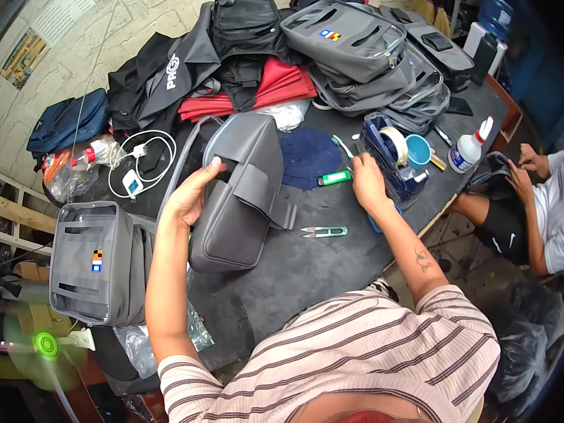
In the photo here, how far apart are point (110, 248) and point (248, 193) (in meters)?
0.307

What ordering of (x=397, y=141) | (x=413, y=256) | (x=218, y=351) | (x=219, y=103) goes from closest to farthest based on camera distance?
1. (x=413, y=256)
2. (x=397, y=141)
3. (x=218, y=351)
4. (x=219, y=103)

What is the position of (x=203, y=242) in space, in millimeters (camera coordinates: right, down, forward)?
(-111, 44, 290)

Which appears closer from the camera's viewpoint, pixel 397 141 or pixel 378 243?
pixel 397 141

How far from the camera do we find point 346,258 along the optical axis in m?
0.459

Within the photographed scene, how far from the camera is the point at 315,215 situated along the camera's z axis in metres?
0.501

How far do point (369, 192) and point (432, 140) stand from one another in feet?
1.146

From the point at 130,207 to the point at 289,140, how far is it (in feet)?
1.773

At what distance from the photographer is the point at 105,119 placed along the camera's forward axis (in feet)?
1.831

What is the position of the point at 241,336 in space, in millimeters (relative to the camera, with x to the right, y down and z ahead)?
(-85, 284, 426)

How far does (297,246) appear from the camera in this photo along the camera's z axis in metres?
0.480

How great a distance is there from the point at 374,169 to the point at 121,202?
0.761m

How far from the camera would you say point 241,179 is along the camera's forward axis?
1.016ft

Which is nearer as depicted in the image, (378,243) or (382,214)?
(382,214)

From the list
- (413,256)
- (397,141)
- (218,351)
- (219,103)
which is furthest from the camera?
(219,103)

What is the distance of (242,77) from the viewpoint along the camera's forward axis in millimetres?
480

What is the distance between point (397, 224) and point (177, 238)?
379 millimetres

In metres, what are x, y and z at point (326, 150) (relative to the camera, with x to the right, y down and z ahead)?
(0.115, -0.154, 0.533)

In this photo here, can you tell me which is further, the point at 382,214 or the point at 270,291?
the point at 270,291

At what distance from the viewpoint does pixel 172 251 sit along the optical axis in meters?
0.289

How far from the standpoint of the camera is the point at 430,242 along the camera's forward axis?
115.5 cm

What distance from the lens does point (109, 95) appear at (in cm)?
56.4

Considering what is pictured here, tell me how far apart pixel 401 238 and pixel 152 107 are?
2.429ft
